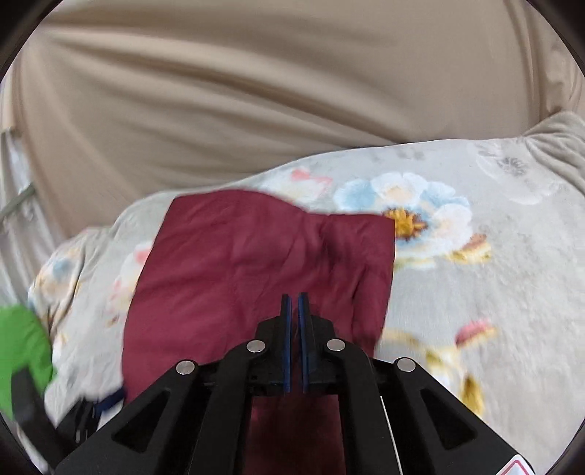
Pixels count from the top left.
From the camera, how far is the spot at (245, 145)? Give it in centimetres.
The spot at (245, 145) sits about 34.9 centimetres away.

How far does the spot at (428, 80) lie from the point of view of this shot? Give it in centimetres.
I'd say 22.3 centimetres.

Identify whichever of the spot at (340, 354) and the spot at (272, 150) lies farther from the camera.
The spot at (272, 150).

What depth would a depth sensor at the camera report for the spot at (157, 108)? Give it in centimetres.
28.0 centimetres, roughly.

